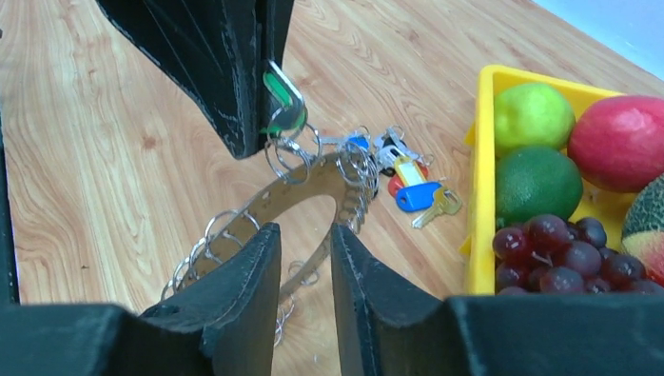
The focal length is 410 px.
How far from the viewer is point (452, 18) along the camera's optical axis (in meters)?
0.567

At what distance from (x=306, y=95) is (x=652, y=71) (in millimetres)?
463

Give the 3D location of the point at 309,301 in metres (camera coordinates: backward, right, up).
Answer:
(-0.286, -0.016, -0.079)

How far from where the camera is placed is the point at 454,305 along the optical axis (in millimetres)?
37

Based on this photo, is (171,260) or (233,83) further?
(171,260)

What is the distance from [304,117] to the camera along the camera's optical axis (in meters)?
0.144

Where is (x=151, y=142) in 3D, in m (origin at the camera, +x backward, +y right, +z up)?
(-0.362, -0.164, 0.042)

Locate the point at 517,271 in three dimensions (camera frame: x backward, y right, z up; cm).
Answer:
(-24.0, 10.6, -4.8)

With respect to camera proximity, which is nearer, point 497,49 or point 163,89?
point 163,89

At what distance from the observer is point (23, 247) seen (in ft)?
0.929

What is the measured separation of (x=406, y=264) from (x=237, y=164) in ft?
0.546

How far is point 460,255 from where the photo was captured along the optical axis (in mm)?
317

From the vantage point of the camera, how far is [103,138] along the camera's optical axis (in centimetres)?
35.8

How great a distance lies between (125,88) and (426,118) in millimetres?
311

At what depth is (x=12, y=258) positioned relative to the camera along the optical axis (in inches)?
10.95

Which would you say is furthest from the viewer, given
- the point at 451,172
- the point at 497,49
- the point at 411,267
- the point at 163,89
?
the point at 497,49

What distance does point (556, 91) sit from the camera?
0.352 m

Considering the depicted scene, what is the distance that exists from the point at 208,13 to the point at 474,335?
5.13 inches

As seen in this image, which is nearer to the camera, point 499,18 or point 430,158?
point 430,158

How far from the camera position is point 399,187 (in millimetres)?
358

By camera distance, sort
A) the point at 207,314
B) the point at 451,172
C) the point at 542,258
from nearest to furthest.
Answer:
the point at 207,314 → the point at 542,258 → the point at 451,172

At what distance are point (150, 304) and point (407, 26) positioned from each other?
0.457m

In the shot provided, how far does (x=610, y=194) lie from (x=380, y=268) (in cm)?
36.8
